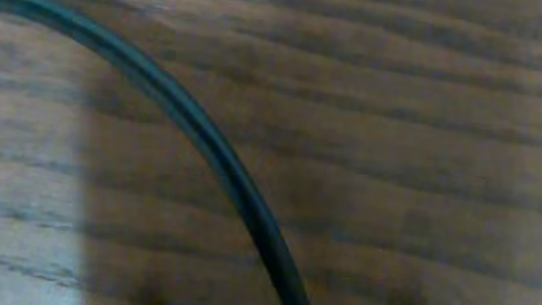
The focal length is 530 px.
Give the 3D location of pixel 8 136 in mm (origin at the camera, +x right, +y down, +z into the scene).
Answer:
(-45, -3, 91)

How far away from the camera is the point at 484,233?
9.8 centimetres

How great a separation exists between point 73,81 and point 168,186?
0.080 feet

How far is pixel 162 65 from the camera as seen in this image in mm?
91

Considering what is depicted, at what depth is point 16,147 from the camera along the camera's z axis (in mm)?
92

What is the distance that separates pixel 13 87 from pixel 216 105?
0.114 ft

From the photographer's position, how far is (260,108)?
9.3 centimetres

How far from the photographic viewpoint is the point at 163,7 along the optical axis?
91 millimetres

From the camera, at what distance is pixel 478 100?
9.5 centimetres

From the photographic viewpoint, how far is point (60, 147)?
92 millimetres

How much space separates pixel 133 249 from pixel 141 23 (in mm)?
40

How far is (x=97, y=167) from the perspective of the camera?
0.093 metres

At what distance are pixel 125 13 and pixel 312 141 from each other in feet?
0.129

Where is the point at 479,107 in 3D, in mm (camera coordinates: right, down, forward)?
(38, -8, 95)

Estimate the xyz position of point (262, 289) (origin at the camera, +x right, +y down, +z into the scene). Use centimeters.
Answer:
(-0.2, 2.5, 9.7)

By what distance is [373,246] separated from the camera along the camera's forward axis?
97 mm

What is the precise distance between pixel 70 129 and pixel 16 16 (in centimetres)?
2.1

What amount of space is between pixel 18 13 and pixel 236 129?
1.64 inches
